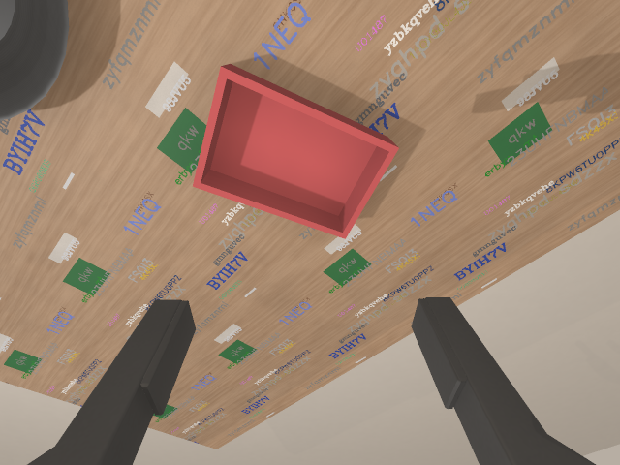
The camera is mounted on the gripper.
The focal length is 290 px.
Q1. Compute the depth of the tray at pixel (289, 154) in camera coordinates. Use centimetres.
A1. 23.6

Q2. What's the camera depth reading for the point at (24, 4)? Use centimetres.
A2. 17.5

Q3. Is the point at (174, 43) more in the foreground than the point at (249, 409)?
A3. yes

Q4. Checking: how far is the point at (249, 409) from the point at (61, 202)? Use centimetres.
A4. 38.5

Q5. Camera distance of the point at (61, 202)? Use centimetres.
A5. 25.3

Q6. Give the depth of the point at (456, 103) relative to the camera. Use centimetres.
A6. 22.3

